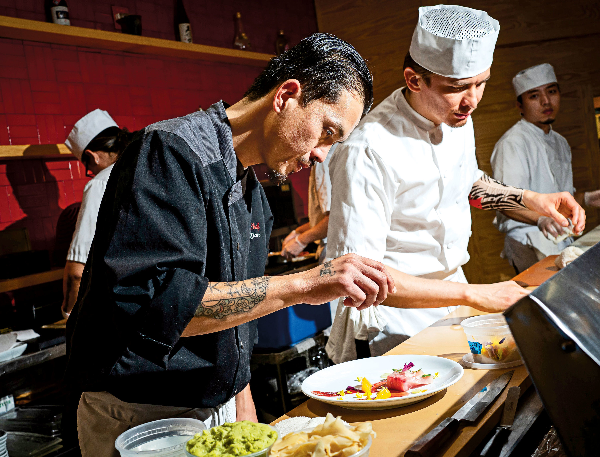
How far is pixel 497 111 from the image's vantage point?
4.81 metres

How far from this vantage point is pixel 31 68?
343cm

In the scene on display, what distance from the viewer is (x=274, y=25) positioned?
5.46 metres

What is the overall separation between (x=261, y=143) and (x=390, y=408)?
0.70 m

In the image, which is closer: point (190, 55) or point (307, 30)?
point (190, 55)

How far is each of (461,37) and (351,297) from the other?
113cm

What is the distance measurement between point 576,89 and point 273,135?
4.53 metres

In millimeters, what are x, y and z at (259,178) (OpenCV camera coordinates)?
(-405, -498, 5004)

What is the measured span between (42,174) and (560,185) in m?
3.98

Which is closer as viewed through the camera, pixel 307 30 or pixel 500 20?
pixel 500 20

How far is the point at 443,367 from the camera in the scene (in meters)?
1.27

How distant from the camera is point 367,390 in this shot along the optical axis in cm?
118

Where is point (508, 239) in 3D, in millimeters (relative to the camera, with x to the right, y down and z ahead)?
(1545, 82, 3752)

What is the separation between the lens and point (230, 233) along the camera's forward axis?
1.22 metres

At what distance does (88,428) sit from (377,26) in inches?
175

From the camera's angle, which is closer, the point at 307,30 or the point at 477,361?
the point at 477,361

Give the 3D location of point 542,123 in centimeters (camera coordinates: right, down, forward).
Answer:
(193, -83, 403)

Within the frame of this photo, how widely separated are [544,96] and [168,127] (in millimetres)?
3764

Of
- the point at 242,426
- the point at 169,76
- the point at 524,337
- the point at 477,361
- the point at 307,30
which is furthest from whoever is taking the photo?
the point at 307,30

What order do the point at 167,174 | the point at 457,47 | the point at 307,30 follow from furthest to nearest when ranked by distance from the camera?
1. the point at 307,30
2. the point at 457,47
3. the point at 167,174

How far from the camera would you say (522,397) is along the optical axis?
48.2 inches

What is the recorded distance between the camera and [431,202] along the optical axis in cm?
189

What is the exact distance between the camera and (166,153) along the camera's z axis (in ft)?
3.37
